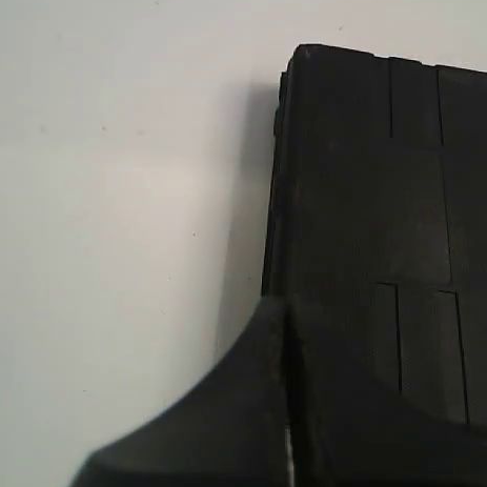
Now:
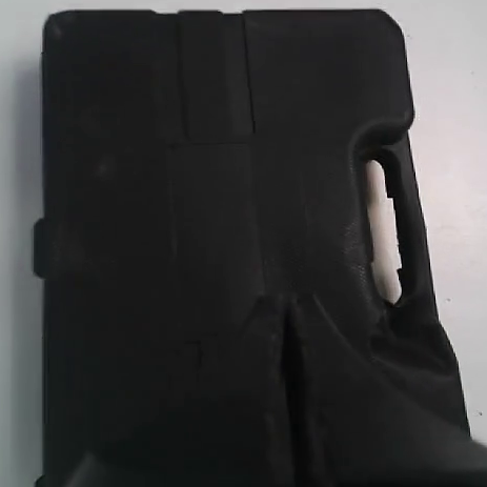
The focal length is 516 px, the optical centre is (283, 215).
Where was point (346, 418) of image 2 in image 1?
on the gripper
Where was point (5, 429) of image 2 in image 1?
[203, 346]
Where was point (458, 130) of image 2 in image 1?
out of view
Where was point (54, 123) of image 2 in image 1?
[299, 111]
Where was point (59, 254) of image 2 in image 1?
[295, 197]
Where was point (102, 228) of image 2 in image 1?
[327, 187]
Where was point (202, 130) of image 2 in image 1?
[404, 136]
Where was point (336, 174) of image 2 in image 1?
out of view
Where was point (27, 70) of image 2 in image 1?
[258, 90]
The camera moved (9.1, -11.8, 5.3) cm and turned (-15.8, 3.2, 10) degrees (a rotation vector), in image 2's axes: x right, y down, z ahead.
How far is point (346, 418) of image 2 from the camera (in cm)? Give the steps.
In image 1: it moves with the camera, so can't triangulate
Depth ≈ 6.8 cm
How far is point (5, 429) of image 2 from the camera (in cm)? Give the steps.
In image 1: (203, 346)
Lens distortion: small
Corrected for the turn = (203, 346) rotated by (15.8, -3.2, -10) degrees = (188, 216)
Shift in y = 216 - 429 = -213 px
Pixels from centre = 216 - 215 = 1 px
Depth = (focal length · move down - pixels from centre · move ahead) / shift = (516 · (-11.8) - 1 · 5.3) / (-213) = (-6088.8 - 5.3) / (-213) = -6094.1 / (-213) = 28.6 cm
